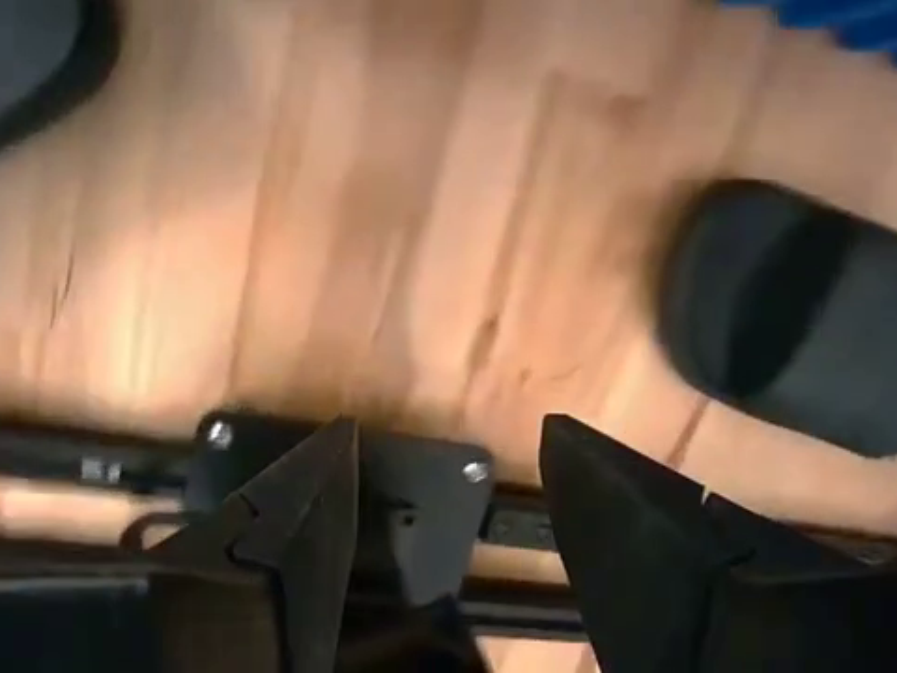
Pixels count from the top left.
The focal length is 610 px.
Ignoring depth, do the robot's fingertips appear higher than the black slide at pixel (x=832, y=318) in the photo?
No
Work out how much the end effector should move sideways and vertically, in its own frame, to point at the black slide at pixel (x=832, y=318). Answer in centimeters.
Right 17.2 cm, down 2.3 cm
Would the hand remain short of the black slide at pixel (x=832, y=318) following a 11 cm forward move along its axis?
Yes
